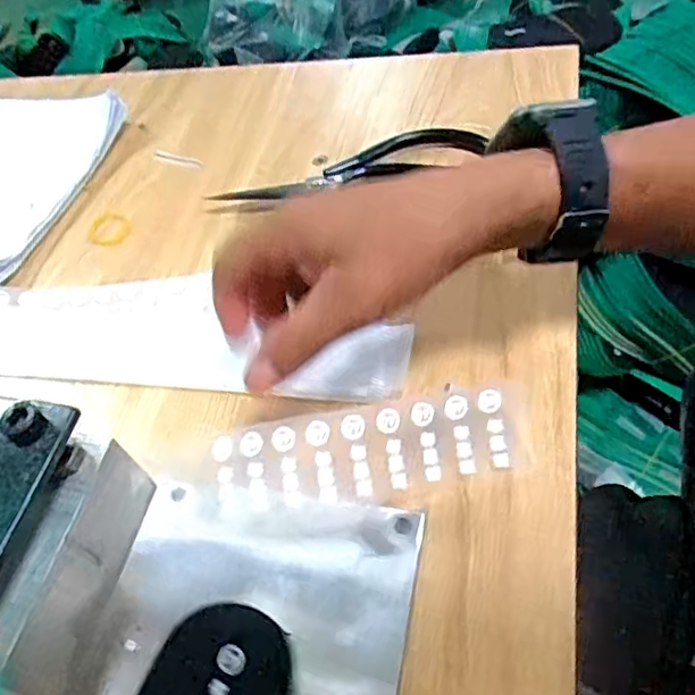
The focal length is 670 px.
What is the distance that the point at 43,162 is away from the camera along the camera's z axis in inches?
20.17

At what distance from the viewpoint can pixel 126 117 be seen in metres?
0.550

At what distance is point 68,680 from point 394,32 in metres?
2.200

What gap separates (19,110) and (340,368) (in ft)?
1.332

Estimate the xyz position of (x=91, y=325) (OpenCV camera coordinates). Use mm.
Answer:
(-162, -14, 421)

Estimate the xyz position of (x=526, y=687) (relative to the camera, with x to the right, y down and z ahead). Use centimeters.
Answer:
(6.8, 13.0, 25.5)

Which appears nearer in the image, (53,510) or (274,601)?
(53,510)

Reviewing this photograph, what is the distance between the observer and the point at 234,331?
0.325 metres

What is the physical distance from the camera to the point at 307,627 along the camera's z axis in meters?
0.282

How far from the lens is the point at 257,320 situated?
316 millimetres

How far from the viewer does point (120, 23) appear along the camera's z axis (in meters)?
2.297

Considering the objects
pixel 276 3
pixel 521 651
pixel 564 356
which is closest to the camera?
pixel 521 651

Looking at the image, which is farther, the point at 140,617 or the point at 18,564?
the point at 140,617

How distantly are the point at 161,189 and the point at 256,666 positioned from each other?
1.131 feet

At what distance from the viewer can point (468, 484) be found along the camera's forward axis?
30.3cm

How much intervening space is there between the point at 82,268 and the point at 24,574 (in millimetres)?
302

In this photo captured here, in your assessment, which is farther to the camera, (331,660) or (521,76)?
(521,76)

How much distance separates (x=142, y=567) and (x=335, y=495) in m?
0.097

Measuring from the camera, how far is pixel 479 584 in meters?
0.279

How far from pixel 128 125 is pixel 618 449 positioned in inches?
29.20

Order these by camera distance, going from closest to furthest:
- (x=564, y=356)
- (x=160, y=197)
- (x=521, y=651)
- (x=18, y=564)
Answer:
(x=18, y=564), (x=521, y=651), (x=564, y=356), (x=160, y=197)

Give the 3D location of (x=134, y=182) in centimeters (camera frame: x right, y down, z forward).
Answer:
(-15.9, -12.3, 49.7)

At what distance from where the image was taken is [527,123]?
0.891ft
